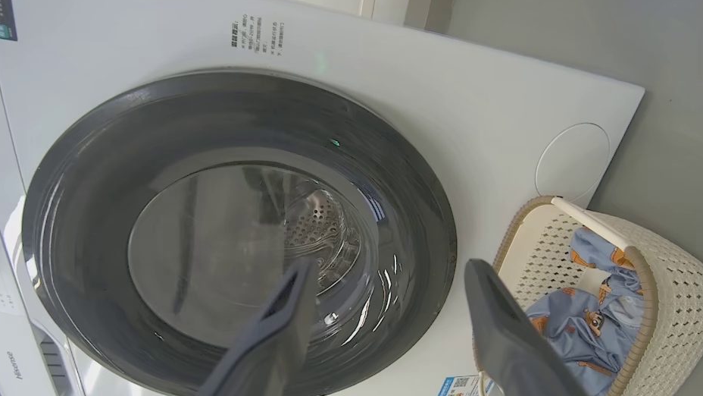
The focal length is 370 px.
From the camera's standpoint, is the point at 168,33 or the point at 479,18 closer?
the point at 168,33

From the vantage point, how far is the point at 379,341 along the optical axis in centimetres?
50.0

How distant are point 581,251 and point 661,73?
240 millimetres

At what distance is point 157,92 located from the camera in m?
0.32

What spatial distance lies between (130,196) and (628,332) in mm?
534

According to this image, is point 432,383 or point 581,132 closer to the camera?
point 581,132

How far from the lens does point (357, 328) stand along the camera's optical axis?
50.0cm

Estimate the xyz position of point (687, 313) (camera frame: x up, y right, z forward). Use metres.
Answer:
(-0.099, 0.288, 0.287)

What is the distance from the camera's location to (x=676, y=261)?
32.0cm

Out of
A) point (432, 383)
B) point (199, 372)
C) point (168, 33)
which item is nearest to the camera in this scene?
point (168, 33)

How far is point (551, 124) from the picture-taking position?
0.42 meters

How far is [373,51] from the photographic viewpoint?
361mm

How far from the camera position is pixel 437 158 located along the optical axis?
421 millimetres

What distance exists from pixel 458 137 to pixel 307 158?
170 mm

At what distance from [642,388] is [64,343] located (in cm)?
65.2

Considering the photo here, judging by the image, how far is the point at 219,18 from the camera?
33.6 centimetres

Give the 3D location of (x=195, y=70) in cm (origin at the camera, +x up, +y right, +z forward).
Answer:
(11.8, -14.4, 35.5)

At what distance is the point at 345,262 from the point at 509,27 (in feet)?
1.96

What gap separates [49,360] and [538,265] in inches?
26.14

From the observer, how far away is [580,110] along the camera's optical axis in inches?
16.37

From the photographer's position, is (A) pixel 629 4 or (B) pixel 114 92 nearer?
(B) pixel 114 92

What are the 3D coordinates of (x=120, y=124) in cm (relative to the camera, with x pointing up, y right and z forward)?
(6.3, -19.6, 32.9)

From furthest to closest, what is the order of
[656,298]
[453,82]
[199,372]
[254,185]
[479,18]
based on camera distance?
[479,18] → [199,372] → [254,185] → [453,82] → [656,298]
